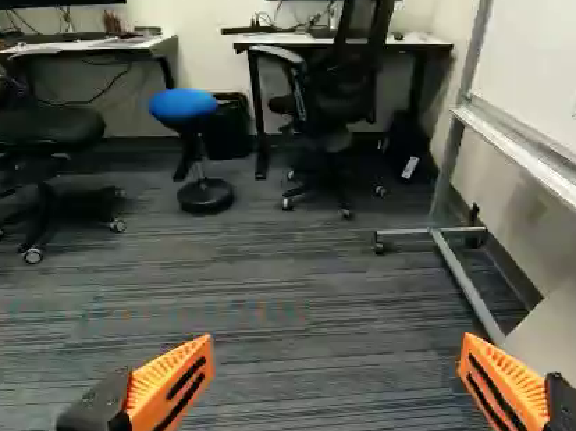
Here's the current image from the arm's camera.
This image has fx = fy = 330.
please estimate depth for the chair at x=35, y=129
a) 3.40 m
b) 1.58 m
b)
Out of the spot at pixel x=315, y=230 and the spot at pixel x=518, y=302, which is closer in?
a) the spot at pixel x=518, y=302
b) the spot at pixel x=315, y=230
a)
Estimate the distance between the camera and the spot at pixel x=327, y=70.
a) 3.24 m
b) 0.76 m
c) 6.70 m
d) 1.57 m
d)
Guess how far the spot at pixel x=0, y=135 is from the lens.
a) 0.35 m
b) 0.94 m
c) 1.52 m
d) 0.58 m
c)
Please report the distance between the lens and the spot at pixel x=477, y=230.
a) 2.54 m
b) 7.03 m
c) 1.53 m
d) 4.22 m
c)
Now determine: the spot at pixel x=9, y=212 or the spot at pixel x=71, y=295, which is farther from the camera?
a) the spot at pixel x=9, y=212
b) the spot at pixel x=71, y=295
a)
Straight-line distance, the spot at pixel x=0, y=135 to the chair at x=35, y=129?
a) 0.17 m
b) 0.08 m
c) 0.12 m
c)
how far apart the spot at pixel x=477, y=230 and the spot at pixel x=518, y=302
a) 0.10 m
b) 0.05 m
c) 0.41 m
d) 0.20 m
c)
